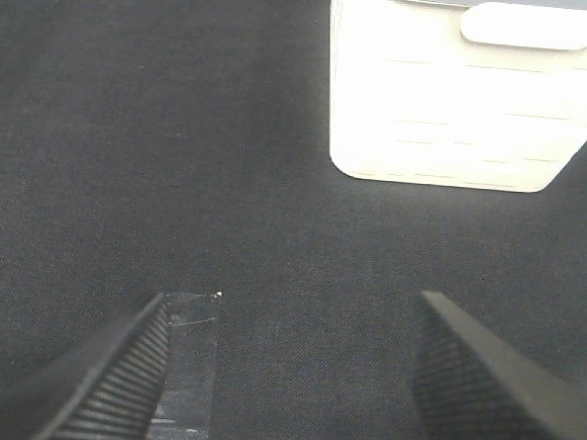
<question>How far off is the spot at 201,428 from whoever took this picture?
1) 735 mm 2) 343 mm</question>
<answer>2) 343 mm</answer>
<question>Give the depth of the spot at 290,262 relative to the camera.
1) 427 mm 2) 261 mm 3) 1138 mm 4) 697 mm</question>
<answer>1) 427 mm</answer>
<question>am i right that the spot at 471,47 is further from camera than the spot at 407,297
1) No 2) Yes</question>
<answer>1) No</answer>
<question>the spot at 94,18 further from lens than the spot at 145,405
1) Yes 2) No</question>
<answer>1) Yes</answer>
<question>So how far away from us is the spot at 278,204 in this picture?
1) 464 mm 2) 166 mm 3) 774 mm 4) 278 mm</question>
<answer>1) 464 mm</answer>
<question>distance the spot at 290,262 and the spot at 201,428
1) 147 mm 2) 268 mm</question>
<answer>1) 147 mm</answer>
